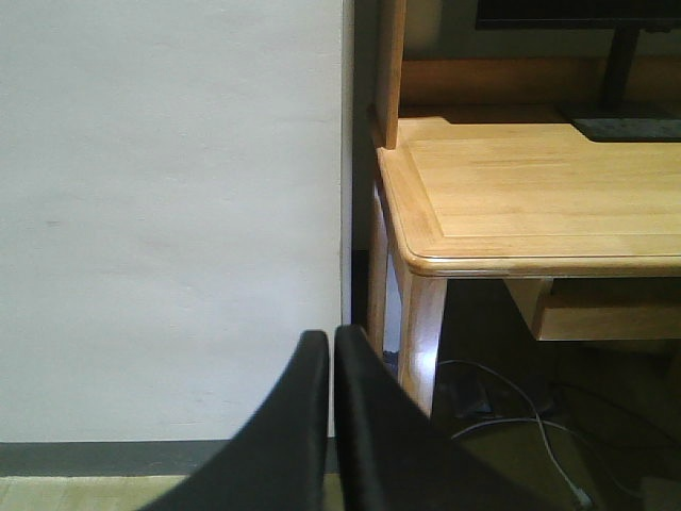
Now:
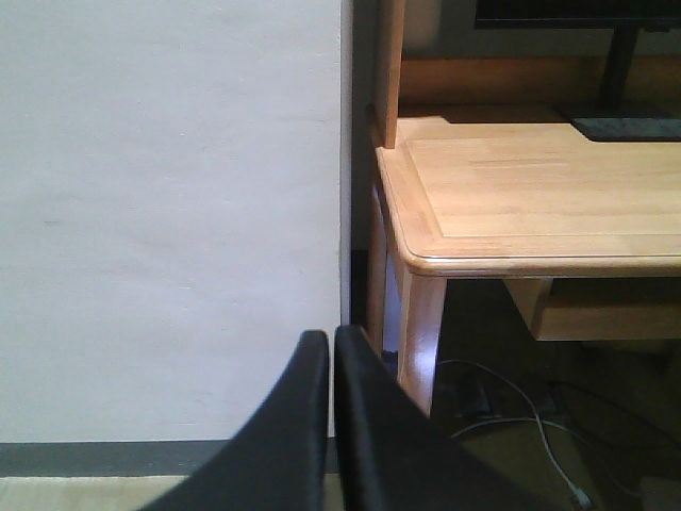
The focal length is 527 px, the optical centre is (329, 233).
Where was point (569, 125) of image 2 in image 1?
[570, 125]
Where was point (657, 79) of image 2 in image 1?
[657, 79]
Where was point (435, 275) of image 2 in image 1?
[436, 275]
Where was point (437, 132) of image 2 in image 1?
[438, 132]
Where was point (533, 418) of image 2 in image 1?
[534, 419]
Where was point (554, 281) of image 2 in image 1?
[555, 281]
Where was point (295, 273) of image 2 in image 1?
[296, 273]
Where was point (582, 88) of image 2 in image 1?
[583, 89]
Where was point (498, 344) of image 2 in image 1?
[499, 344]
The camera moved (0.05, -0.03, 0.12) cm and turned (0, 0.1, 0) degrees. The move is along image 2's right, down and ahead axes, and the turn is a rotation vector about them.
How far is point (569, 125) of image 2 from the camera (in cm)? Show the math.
Match in image 1: (570, 125)
Lens distortion: small
Corrected for the turn = (570, 125) rotated by (0, -0.1, 0) degrees = (569, 125)
Disparity in x = 569 - 569 = 0 px, too small to triangulate
Depth by eye ~ 84.3 cm
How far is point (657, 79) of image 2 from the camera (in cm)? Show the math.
Match in image 1: (657, 79)
Lens distortion: small
Corrected for the turn = (657, 79) rotated by (0, -0.1, 0) degrees = (656, 79)
Disparity in x = 656 - 657 = -1 px, too small to triangulate
Depth by eye ~ 93.4 cm
